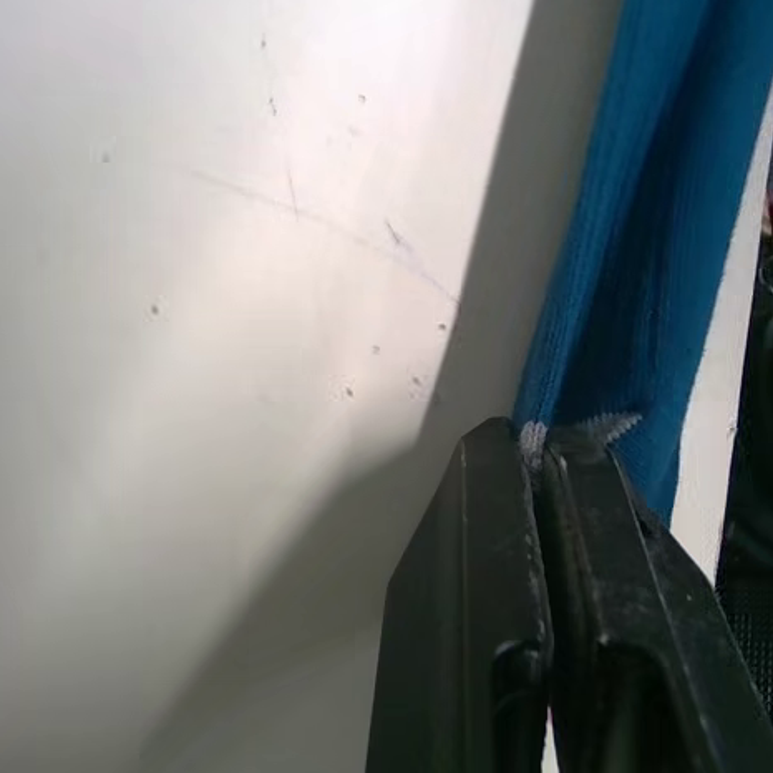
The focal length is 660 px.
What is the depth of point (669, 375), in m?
0.102
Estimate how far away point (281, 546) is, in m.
0.078
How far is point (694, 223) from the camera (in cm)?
11.0
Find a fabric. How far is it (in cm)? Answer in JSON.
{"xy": [614, 357], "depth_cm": 10.4}
